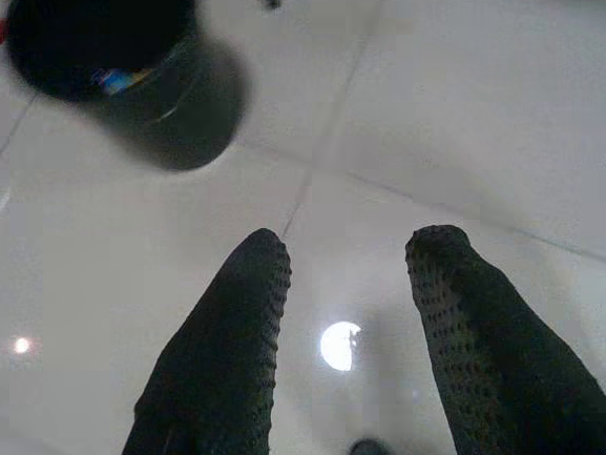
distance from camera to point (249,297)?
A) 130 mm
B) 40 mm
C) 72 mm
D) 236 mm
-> C
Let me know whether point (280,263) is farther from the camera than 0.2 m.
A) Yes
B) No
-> B
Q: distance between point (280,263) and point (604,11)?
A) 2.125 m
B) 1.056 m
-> B
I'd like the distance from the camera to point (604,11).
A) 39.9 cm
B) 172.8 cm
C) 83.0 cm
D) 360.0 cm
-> C
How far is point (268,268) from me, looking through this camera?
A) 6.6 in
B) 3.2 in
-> B
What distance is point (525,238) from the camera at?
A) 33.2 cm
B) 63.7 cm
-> B
